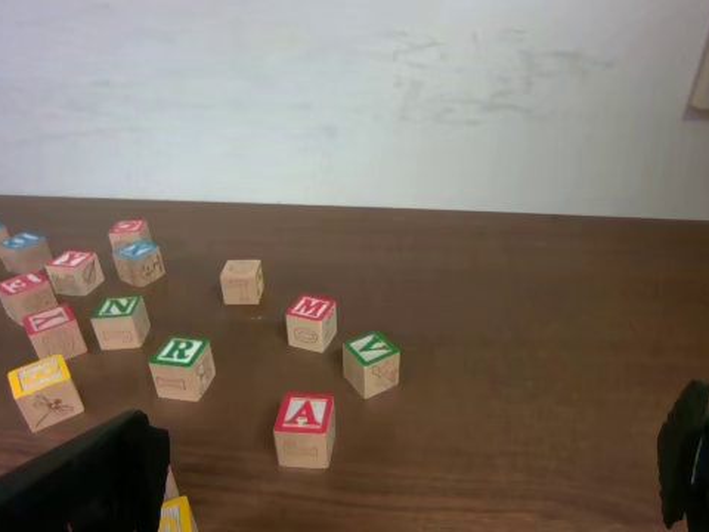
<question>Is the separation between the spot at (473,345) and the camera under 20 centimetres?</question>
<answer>no</answer>
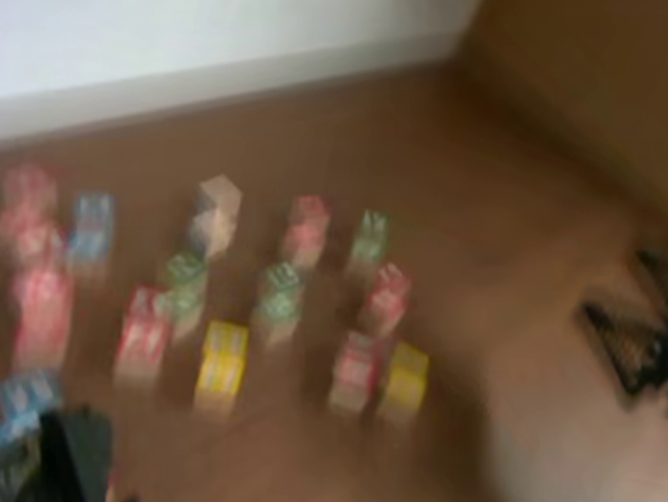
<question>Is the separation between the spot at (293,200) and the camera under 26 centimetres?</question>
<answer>no</answer>
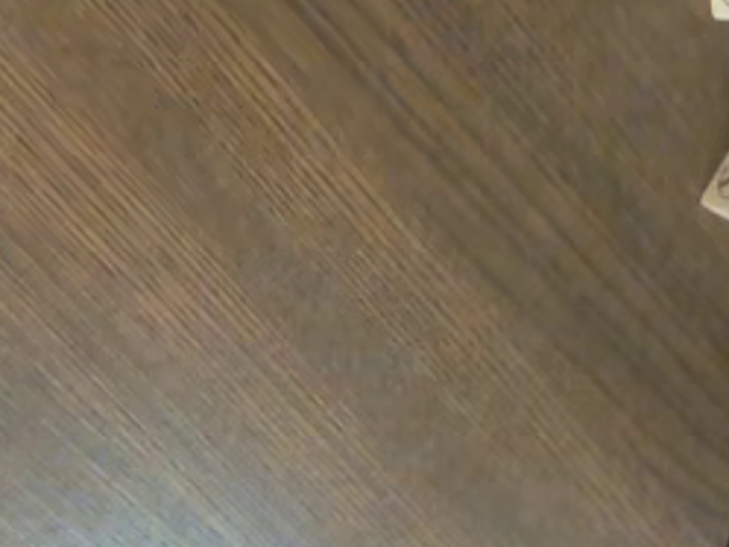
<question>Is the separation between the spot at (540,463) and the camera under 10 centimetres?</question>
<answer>no</answer>
